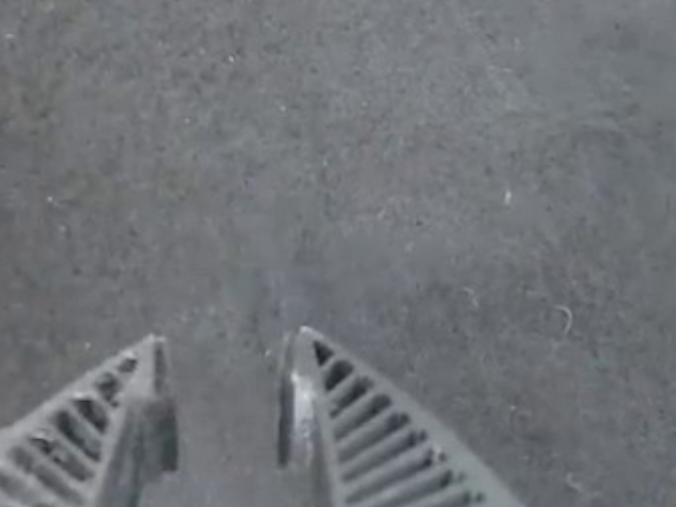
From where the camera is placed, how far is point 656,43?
0.660 ft

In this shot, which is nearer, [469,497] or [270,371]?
[469,497]

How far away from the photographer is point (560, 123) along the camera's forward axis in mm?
193

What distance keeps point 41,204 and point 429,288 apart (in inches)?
3.10

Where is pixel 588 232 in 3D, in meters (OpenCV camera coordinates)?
(0.049, -0.004, 0.186)

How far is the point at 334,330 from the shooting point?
175 mm

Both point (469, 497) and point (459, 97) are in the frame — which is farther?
point (459, 97)

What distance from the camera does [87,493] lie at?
0.323ft

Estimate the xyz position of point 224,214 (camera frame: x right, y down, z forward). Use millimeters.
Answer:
(-23, -8, 181)

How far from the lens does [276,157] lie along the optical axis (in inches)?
7.32

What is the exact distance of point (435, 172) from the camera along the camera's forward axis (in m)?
0.188

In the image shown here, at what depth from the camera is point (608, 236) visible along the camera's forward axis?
0.186 meters

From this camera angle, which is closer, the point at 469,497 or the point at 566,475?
the point at 469,497

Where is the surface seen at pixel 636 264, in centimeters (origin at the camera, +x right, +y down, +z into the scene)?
(5.7, 0.2, 18.5)

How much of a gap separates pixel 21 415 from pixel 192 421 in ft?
0.104

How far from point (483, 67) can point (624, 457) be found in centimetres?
8.2

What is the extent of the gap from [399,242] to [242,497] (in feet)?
0.189

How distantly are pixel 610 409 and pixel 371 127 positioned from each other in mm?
71

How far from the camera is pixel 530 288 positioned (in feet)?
0.595

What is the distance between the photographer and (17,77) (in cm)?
18.7

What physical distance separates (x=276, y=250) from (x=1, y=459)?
0.283 feet
